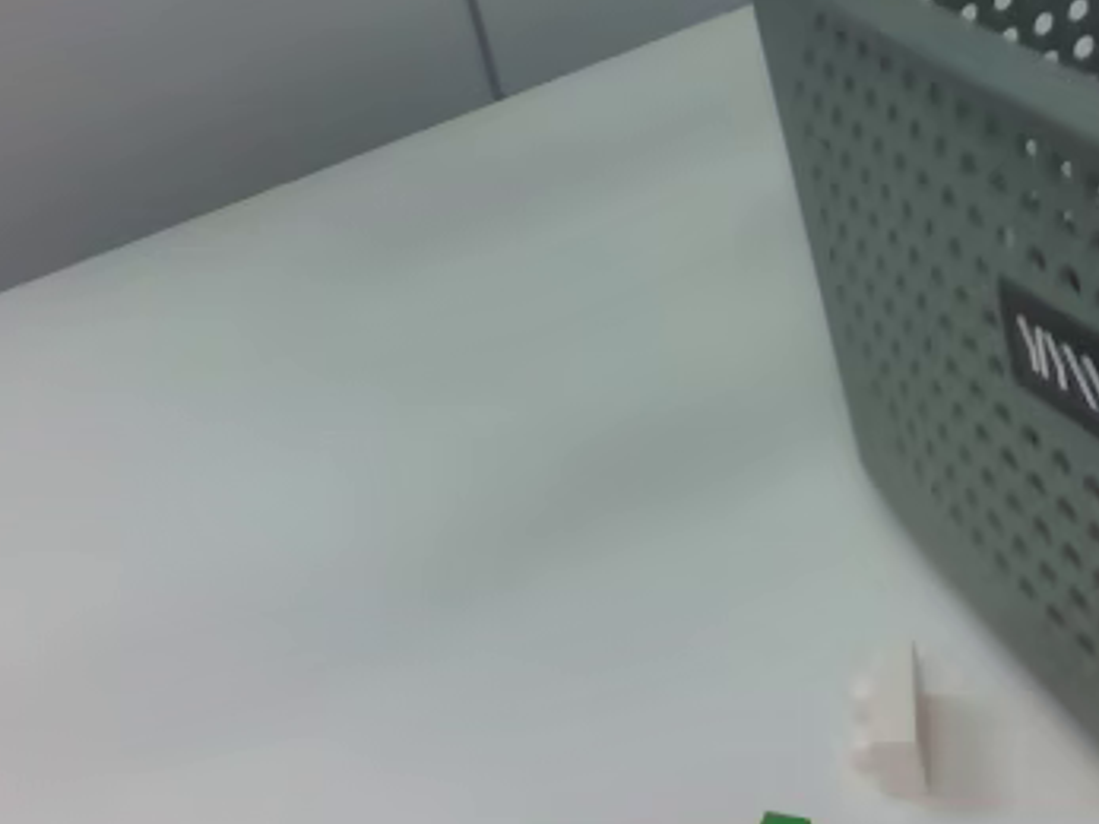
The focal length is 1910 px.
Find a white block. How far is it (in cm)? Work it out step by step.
Location: (888, 749)
Endpoints: (881, 656), (892, 795)
Size in the image = sqrt((892 - 881)^2 + (795 - 656)^2) = 139 px
Actual size ≈ 3.0 cm
Depth = focal length * actual size / size in the image = 1910 * 3.0 / 139 = 41.2 cm
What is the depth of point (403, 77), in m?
0.834
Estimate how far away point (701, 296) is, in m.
0.581
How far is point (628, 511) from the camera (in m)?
0.492
